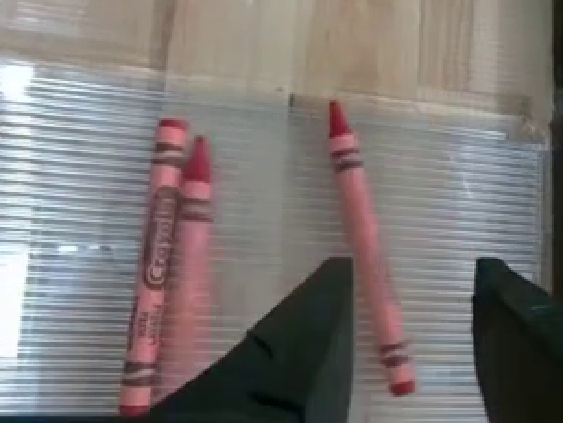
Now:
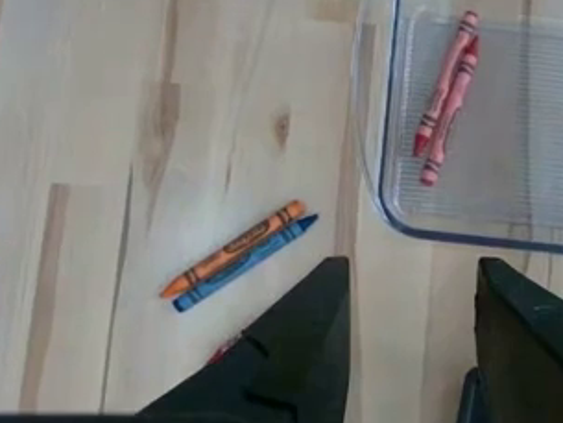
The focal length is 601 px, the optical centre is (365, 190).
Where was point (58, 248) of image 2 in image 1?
out of view
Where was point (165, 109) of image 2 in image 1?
out of view
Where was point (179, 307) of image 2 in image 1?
out of view
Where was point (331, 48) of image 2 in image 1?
out of view
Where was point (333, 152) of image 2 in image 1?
out of view
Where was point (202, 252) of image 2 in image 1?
out of view
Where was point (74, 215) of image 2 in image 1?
out of view
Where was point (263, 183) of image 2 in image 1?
out of view
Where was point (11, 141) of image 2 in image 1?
out of view
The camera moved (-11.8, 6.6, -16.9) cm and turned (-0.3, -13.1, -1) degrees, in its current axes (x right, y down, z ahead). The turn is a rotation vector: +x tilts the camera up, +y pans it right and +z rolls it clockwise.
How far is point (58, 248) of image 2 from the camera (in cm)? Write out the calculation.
Match in image 1: out of view, so can't triangulate
Depth by eye ≈ 33.5 cm
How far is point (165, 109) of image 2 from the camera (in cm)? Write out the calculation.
Match in image 1: out of view, so can't triangulate
Depth by eye ≈ 34.6 cm
